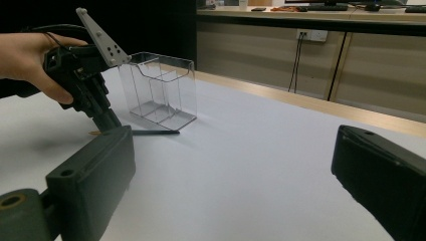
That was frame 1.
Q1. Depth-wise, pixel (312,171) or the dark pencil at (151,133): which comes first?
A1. pixel (312,171)

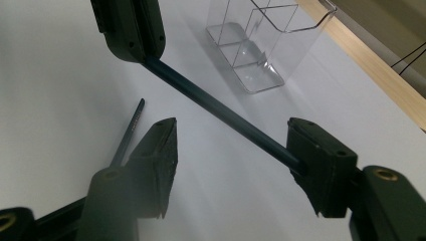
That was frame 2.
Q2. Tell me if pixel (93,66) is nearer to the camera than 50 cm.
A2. Yes

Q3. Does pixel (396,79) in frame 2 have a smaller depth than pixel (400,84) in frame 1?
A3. Yes

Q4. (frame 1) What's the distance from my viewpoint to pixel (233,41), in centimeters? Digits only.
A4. 157.6

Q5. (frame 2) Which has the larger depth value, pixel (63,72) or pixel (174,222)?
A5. pixel (63,72)

